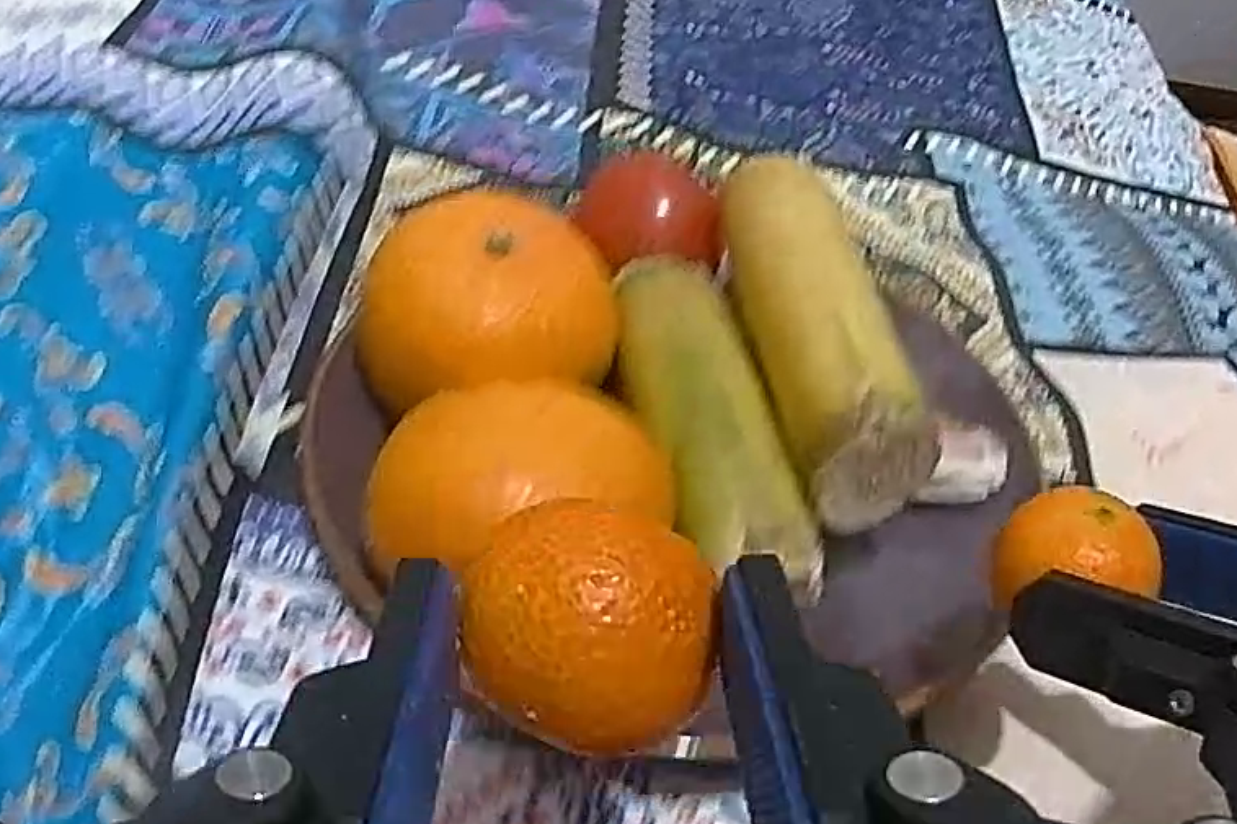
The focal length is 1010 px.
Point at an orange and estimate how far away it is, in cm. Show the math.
Pixel: (588, 607)
Edge pixels: (572, 751), (599, 506)
Size in the image = √((599 − 572)² + (751 − 506)²) = 246 px
Real size ≈ 3.2 cm
Distance = focal length × real size ÷ size in the image = 1010 × 3.2 ÷ 246 = 13.1 cm
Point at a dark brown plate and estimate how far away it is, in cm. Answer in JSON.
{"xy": [904, 607], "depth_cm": 22.8}
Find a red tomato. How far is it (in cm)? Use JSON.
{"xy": [642, 203], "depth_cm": 28.8}
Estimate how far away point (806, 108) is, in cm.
43.7
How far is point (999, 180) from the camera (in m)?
0.431
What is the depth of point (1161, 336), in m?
0.356
